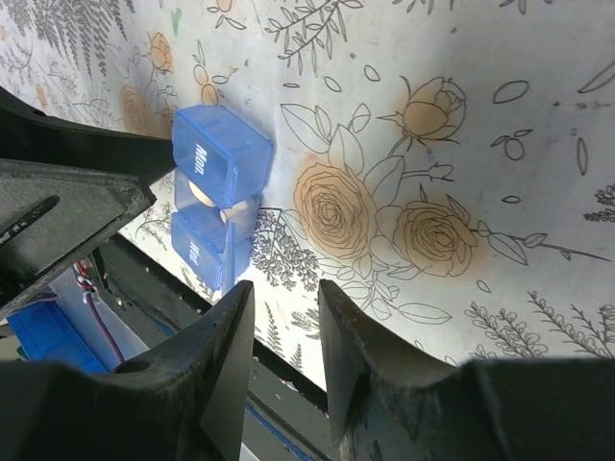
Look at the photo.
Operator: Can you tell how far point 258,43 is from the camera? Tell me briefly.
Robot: 15.0 centimeters.
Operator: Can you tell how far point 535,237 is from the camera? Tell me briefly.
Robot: 11.1 centimeters.
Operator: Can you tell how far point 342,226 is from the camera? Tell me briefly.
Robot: 15.8 centimeters.
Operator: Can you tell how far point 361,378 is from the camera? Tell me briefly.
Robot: 6.8 centimeters.
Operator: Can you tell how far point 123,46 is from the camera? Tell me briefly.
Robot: 21.7 centimeters.
